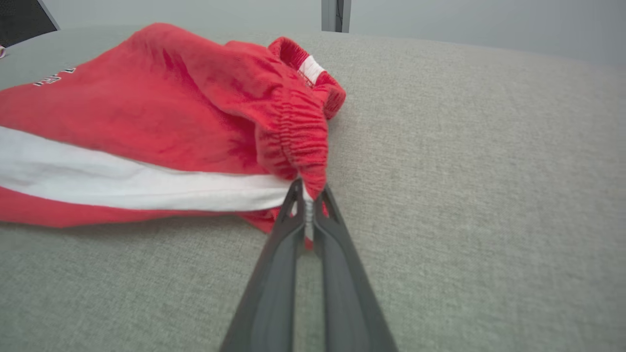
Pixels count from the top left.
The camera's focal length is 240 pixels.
1. What is the depth value of pixel 338,26?
24.1 in
2. What is the depth value of pixel 174,110?
5.0 in
3. What is the depth value of pixel 497,296?
4.0 in
4. What is the depth value of pixel 264,225?
4.8 in
5. What is the depth value of pixel 493,61?
10.1 in
6. What is the depth value of pixel 135,96?
5.3 in
7. Looking at this photo, what's the depth of pixel 305,273?
4.2 in
